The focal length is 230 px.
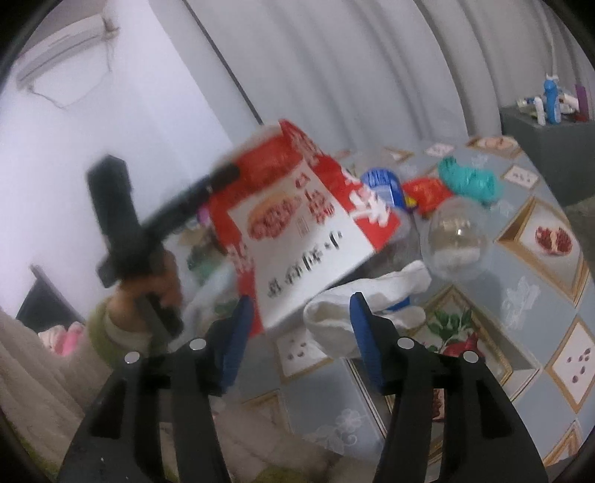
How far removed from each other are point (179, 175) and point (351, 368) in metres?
1.511

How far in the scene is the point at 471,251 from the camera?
0.188m

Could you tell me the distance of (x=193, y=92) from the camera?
103.3 cm

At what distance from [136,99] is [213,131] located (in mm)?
664

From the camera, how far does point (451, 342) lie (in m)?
0.139

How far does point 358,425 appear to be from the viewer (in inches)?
4.92

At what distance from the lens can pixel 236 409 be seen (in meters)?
0.174

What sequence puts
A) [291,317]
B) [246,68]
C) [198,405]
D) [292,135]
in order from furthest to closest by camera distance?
1. [246,68]
2. [291,317]
3. [292,135]
4. [198,405]

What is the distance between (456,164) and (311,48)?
3.689 feet

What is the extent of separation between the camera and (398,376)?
6.5cm

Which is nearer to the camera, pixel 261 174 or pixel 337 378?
pixel 337 378

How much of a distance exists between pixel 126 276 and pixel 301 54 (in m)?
1.293

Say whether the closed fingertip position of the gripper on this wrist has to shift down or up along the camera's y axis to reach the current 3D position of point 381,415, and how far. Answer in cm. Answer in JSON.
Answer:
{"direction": "down", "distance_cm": 8.6}

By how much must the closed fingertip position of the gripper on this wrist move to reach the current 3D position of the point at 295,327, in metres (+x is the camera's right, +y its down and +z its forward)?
(-0.008, 0.050, 0.102)

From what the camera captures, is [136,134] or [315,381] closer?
[315,381]

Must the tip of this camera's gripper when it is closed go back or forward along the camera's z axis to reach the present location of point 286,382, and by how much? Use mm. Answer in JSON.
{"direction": "forward", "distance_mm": 52}

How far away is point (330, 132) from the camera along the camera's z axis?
118.8cm

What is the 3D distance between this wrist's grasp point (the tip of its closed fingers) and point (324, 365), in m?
0.088

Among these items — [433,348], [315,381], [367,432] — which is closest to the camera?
[367,432]

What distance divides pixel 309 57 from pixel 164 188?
3.965 ft

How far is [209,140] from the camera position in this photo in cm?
120.5

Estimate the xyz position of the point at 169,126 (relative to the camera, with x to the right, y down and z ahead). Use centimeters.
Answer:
(-84.2, -74.9, 112.5)

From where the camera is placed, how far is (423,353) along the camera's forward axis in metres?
0.071

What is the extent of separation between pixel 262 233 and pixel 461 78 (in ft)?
3.453

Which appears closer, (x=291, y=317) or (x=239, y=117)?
(x=291, y=317)

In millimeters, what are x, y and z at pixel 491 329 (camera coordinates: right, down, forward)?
(148, 67, 125)

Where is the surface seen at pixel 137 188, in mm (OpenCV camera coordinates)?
(-1181, -402, 1294)
